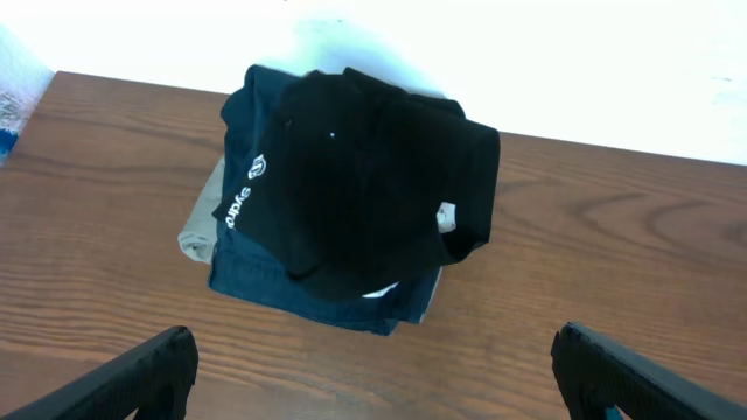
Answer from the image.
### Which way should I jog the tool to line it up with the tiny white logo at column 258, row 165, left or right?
left

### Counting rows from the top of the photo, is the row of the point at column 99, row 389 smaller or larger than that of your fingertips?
Larger.

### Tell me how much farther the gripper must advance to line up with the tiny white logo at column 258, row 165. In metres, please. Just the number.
0.248

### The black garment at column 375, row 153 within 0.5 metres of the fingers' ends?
Yes.

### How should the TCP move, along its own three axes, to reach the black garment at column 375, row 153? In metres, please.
0.001 left, then 0.035 down, then 0.267 forward

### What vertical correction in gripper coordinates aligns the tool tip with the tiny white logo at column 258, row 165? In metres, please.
0.039 down

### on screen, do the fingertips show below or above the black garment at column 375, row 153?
Below.

